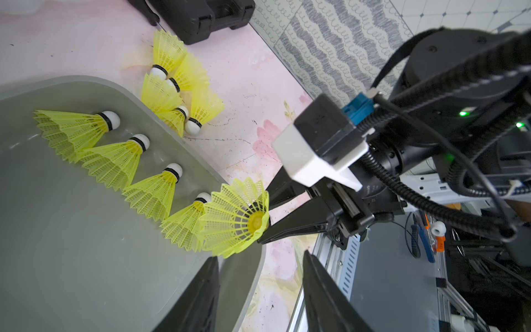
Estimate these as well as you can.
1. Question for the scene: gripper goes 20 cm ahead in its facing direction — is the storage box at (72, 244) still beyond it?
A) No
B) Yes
A
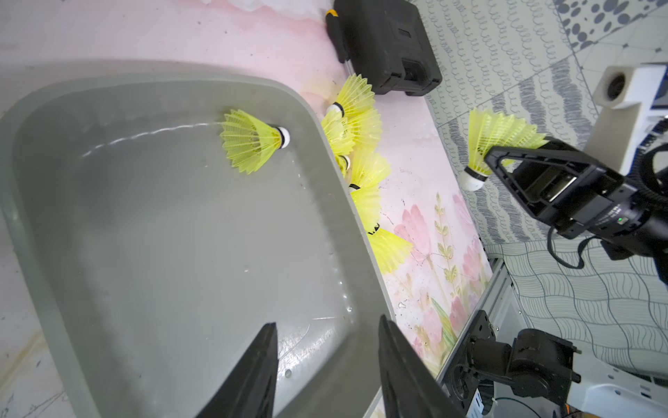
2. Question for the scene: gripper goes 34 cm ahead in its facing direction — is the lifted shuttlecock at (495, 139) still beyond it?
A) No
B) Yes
A
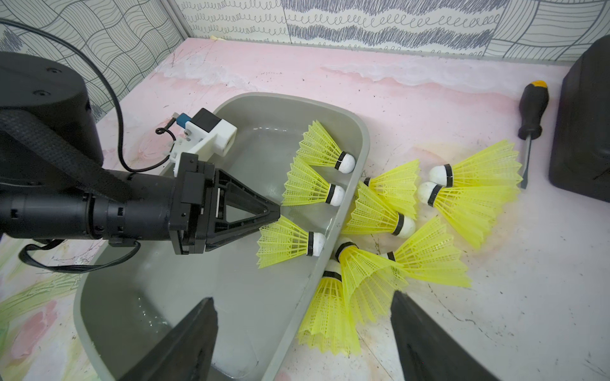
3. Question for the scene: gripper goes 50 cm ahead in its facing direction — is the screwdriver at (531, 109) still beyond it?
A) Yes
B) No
B
